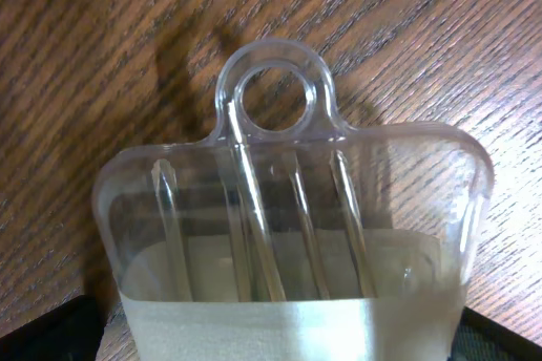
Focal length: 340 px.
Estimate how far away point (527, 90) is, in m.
0.08
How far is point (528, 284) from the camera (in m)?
0.09
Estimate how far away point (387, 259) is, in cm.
8.3
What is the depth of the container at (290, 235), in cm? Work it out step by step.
Actual size ≈ 9.9 cm
Edge pixels: (94, 207), (486, 207)
Apparent size = 486 − 94 = 392 px
Depth = focal length × actual size ÷ apparent size = 340 × 9.9 ÷ 392 = 8.6 cm
